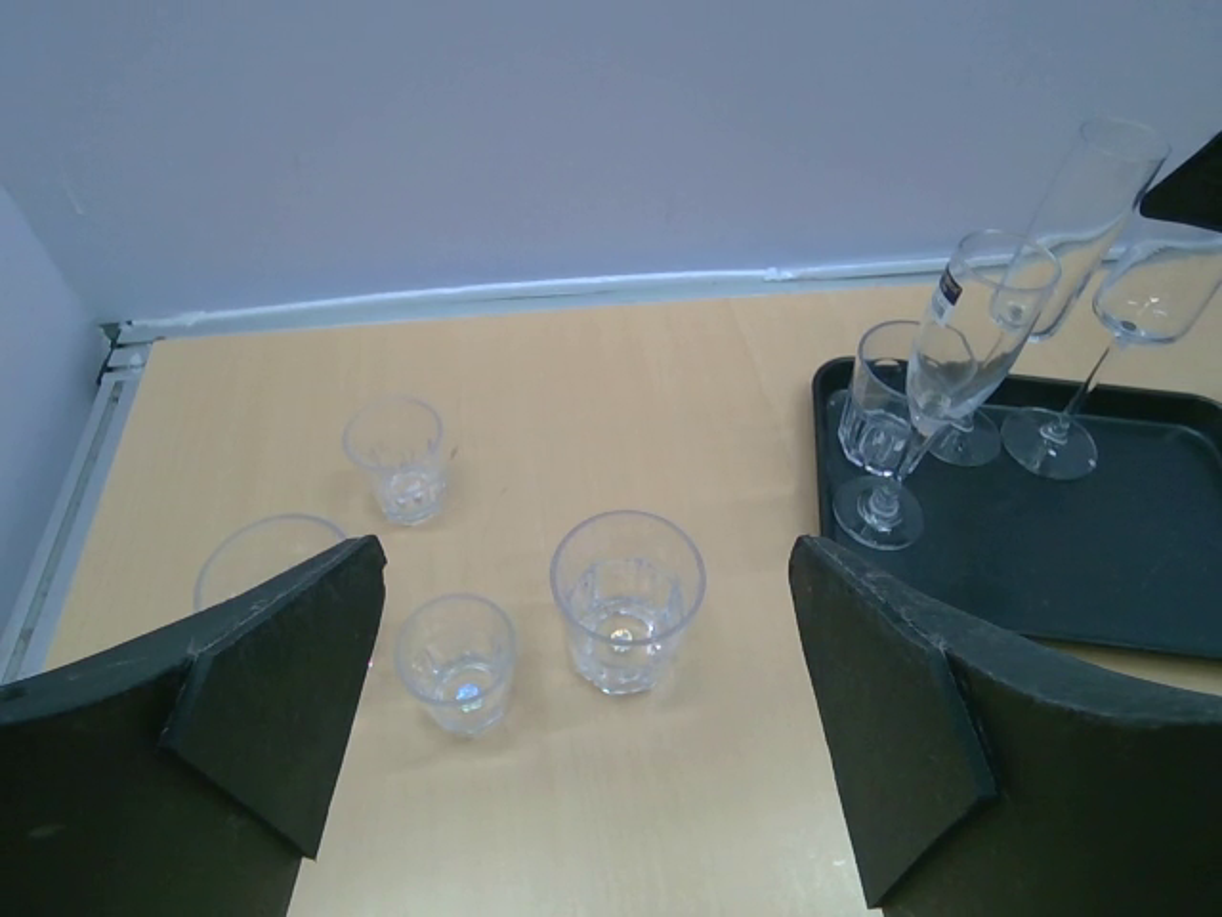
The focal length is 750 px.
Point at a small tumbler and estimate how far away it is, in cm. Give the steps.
Pixel: (625, 568)
Endpoints: (609, 512), (657, 681)
Size in the image = √((657 - 609)² + (681 - 512)²) = 176 px
Actual size ≈ 10.3 cm
Depth = focal length · actual size / size in the image = 750 · 10.3 / 176 = 43.9 cm
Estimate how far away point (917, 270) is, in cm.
74.3
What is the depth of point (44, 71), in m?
0.508
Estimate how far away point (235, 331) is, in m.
0.664
